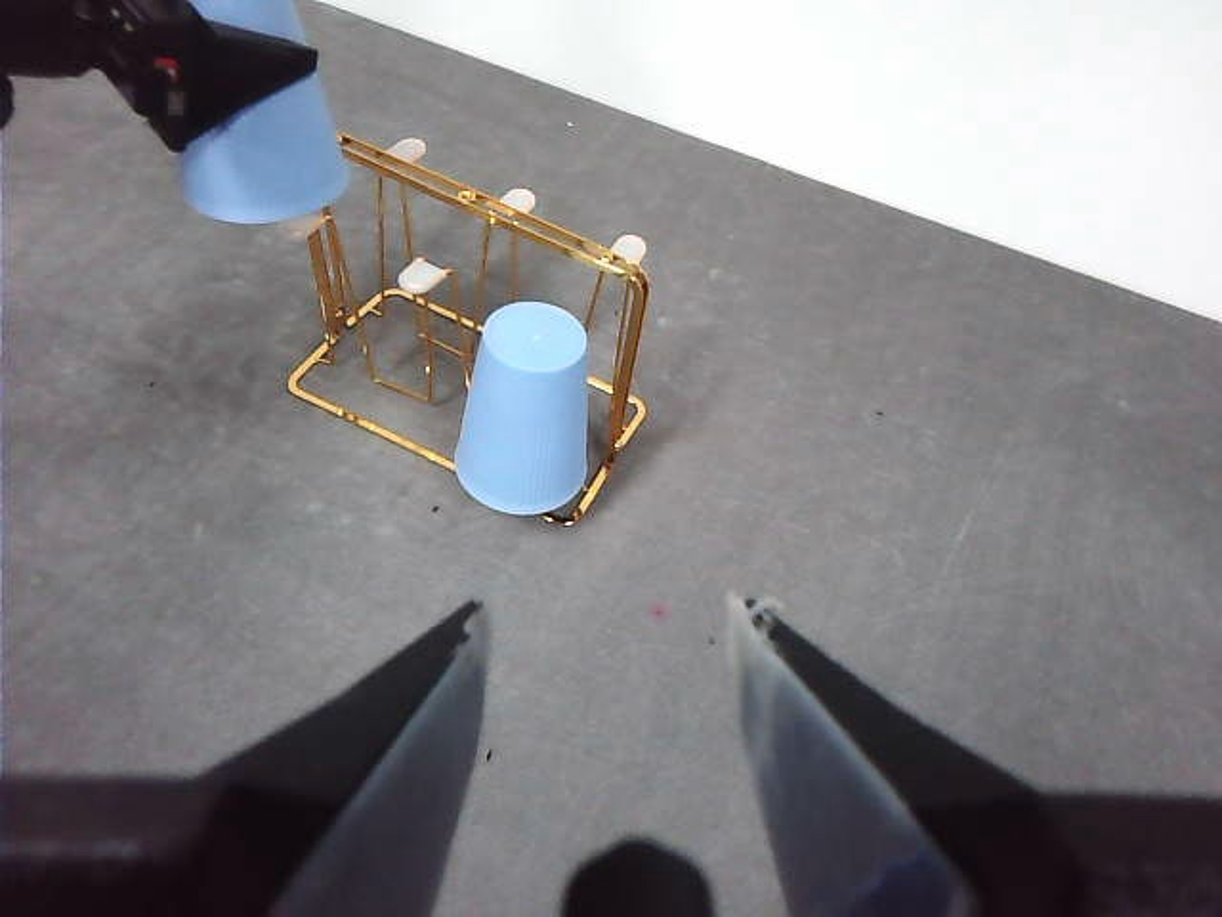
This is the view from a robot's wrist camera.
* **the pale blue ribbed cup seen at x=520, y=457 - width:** 7cm
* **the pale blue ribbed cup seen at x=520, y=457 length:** 13cm
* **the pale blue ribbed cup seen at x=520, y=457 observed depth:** 48cm
